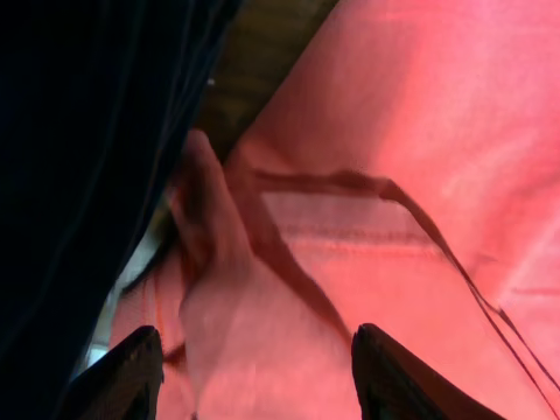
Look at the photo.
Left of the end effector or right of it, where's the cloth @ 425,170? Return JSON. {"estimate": "right"}
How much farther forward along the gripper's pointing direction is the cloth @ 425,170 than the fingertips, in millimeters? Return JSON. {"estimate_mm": 80}
